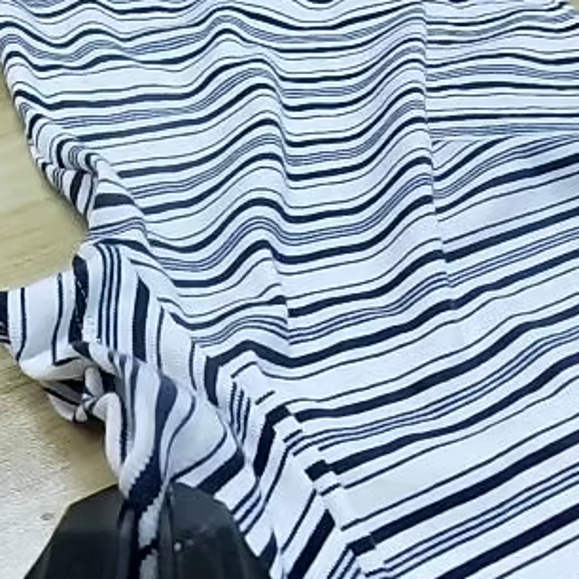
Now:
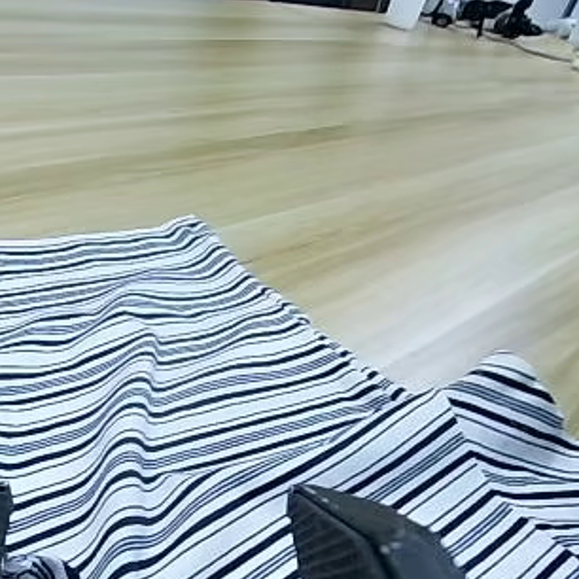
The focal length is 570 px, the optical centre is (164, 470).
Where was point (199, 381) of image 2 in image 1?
[470, 63]
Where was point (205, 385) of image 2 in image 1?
[476, 68]
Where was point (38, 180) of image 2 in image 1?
out of view
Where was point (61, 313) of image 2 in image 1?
out of view
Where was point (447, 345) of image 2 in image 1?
out of view
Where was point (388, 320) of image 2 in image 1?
out of view
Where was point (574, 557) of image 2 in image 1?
out of view
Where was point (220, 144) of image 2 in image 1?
out of view
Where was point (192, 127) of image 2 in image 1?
out of view
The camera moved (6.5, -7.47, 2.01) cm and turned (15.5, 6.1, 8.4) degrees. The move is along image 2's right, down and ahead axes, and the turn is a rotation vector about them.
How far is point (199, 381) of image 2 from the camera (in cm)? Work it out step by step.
Same point in image 1: (470, 63)
Lens distortion: small
Without the rotation = (470, 63) rotated by (-15.5, -6.1, -8.4) degrees = (320, 245)
Disparity in y = 245 - 381 = -136 px
Pixels from centre = 245 - 470 = -225 px
Depth = (focal length * move down - pixels from centre * move ahead) / disparity = (570 * (-7.47) - (-225) * 2.01) / (-136) = (-4257.9 - (-452.25)) / (-136) = -3805.65 / (-136) = 28.0 cm
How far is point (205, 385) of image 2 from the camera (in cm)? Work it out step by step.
Same point in image 1: (476, 68)
Lens distortion: small
Without the rotation = (476, 68) rotated by (-15.5, -6.1, -8.4) degrees = (325, 248)
Disparity in y = 248 - 385 = -137 px
Pixels from centre = 248 - 470 = -222 px
Depth = (focal length * move down - pixels from centre * move ahead) / disparity = (570 * (-7.47) - (-222) * 2.01) / (-137) = (-4257.9 - (-446.22)) / (-137) = -3811.68 / (-137) = 27.8 cm
